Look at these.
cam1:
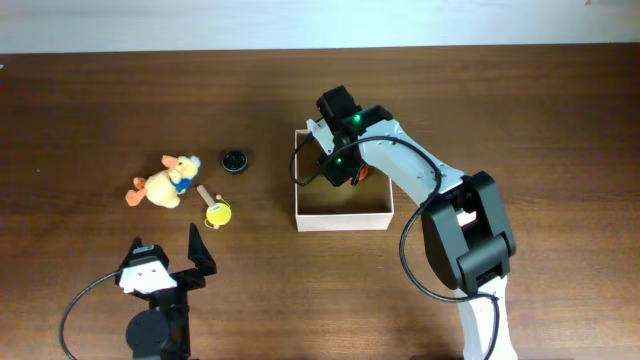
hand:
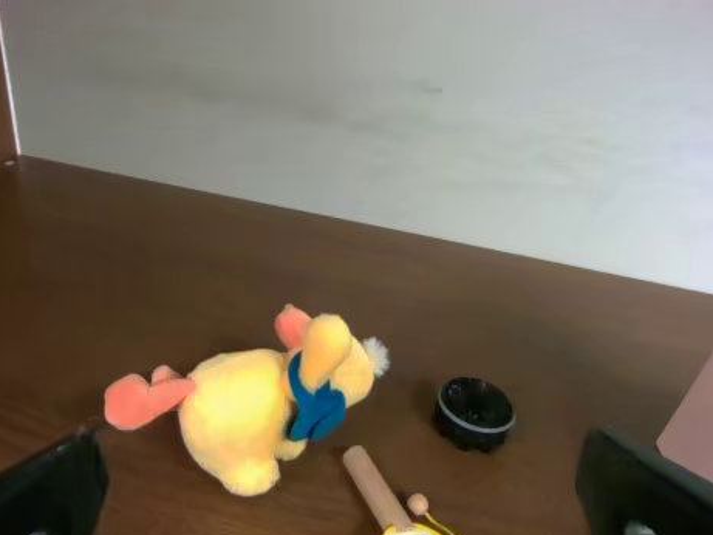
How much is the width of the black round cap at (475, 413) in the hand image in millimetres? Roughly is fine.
50 mm
